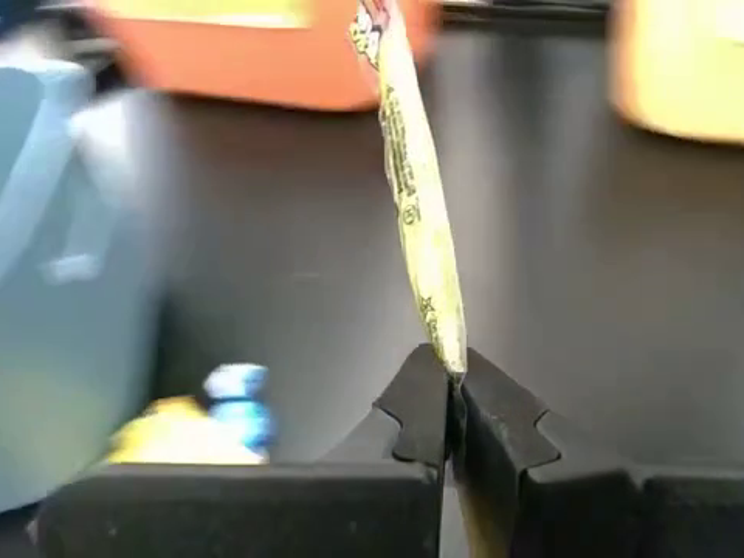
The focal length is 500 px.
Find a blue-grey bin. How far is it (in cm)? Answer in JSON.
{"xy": [27, 309], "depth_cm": 17.5}
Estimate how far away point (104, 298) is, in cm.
23.7
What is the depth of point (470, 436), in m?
0.082
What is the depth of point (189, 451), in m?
0.220
